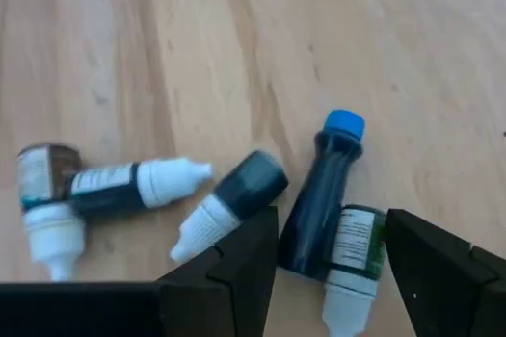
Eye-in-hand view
- Measuring the brown-labelled bottle at (39, 178)'s sideways offset from the gripper along the camera's left-to-right axis, is it positive or negative?
- Negative
- To touch the blue-capped bottle at (322, 198) and then the brown-labelled bottle at (39, 178), should the gripper travel to the right or left?
- Left
- If you index the photo as a matrix with rows counted from the top, does the green-labelled bottle at (355, 255) sit in a later row than the brown-labelled bottle at (39, 178)?
- Yes
